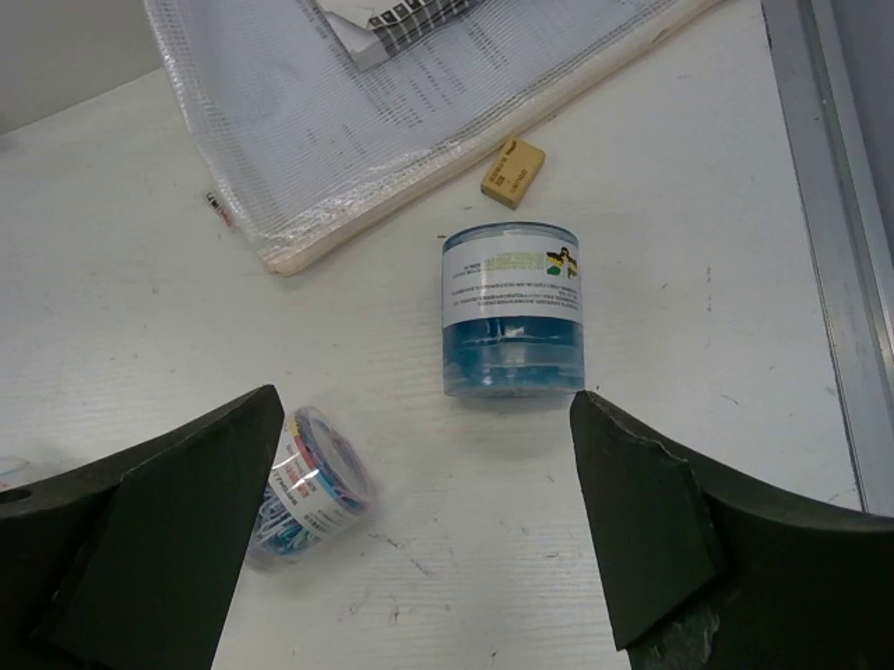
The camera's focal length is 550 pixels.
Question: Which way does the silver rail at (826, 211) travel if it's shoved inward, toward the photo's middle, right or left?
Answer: left

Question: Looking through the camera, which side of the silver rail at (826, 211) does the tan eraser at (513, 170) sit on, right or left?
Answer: left

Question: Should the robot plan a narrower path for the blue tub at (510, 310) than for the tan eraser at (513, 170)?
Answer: no

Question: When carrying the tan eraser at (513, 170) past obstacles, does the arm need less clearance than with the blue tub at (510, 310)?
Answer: yes

